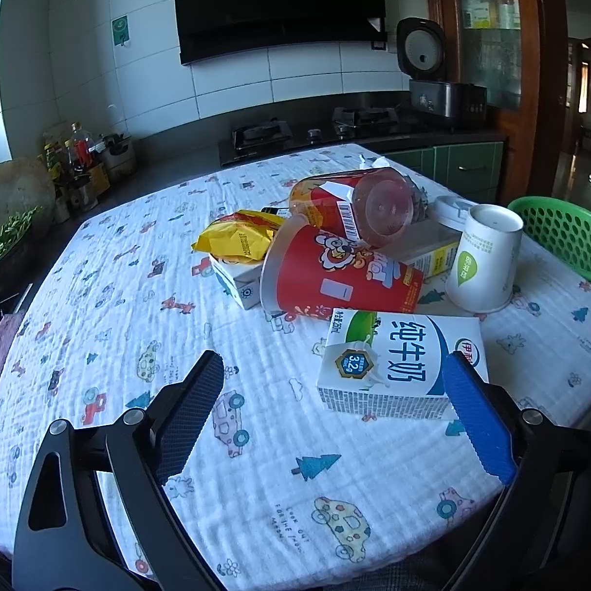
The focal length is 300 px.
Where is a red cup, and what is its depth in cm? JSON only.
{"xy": [316, 271], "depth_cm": 22.1}
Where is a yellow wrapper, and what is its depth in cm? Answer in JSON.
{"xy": [243, 233], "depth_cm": 25.8}
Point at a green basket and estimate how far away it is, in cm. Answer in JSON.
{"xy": [570, 231], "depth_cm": 48.3}
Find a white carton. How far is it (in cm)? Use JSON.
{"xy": [380, 365], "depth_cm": 17.7}
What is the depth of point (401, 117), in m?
1.191
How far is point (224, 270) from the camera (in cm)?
27.6
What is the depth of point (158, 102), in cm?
94.1
